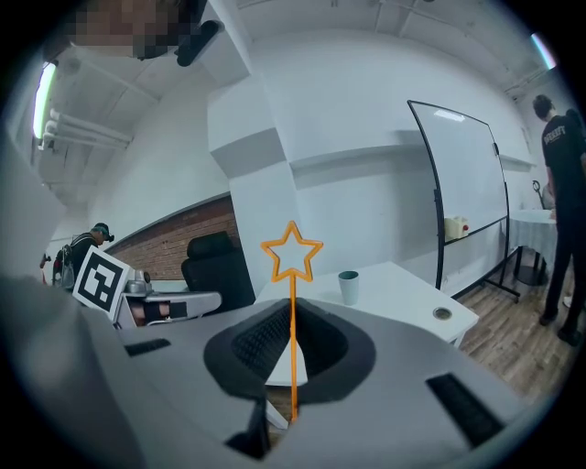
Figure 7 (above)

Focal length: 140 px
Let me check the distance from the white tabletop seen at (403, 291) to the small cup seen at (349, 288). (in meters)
Close to 0.245 metres.
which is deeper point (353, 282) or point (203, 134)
Point (203, 134), by depth.
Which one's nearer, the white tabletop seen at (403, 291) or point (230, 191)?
The white tabletop seen at (403, 291) is closer to the camera.
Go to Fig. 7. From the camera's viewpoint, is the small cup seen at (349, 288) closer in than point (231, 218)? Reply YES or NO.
YES
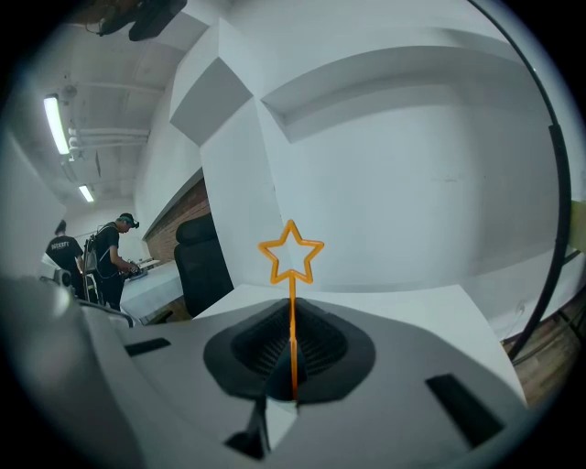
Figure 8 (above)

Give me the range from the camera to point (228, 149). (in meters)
The depth is 0.471 metres.
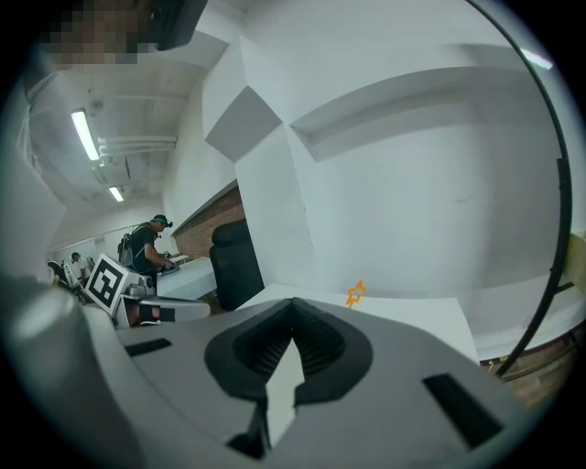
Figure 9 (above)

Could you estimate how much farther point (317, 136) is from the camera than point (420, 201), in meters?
The gap is 0.170 metres.
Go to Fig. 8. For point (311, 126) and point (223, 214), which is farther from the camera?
Point (223, 214) sits farther back.
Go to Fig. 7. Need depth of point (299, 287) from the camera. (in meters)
Looks like 0.713 metres.
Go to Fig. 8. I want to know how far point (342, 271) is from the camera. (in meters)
Estimated at 0.566 metres.
